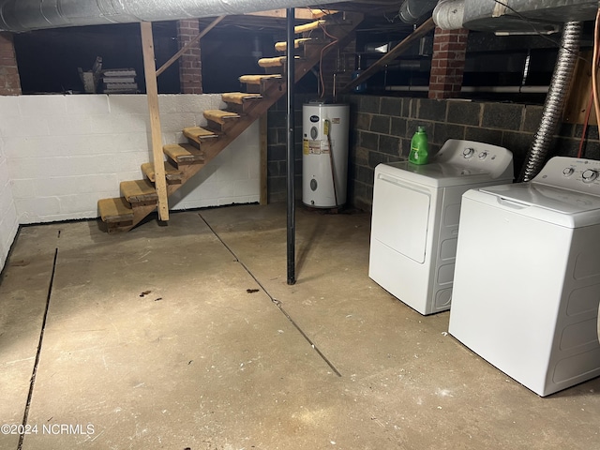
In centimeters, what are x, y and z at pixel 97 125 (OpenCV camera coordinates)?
(-197, -97, 438)

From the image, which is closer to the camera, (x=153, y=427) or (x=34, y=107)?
(x=153, y=427)

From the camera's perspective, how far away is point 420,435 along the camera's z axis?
72.1 inches

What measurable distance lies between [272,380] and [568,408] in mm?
1336

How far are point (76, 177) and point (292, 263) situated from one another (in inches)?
103

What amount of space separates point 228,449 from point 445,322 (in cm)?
153

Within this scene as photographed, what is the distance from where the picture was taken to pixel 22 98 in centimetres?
407

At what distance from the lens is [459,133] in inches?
139

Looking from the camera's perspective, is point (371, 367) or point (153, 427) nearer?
point (153, 427)

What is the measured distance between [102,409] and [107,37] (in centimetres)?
495

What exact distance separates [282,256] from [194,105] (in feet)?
6.76

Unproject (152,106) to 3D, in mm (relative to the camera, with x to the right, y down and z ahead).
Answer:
(-1300, -1044, 3967)

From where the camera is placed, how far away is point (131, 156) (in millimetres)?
4586

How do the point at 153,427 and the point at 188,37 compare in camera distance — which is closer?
the point at 153,427

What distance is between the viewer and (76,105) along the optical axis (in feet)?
14.0

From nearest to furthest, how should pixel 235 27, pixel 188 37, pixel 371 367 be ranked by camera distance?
pixel 371 367, pixel 188 37, pixel 235 27

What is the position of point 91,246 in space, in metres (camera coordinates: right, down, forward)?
(-1.80, 0.18, 3.89)

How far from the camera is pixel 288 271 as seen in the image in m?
3.18

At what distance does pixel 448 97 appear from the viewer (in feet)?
12.5

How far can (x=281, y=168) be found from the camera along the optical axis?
5270 millimetres

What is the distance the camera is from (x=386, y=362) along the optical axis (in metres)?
2.31

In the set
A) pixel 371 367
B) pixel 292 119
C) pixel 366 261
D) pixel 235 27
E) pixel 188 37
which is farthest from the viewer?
pixel 235 27

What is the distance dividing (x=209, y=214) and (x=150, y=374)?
2797 mm
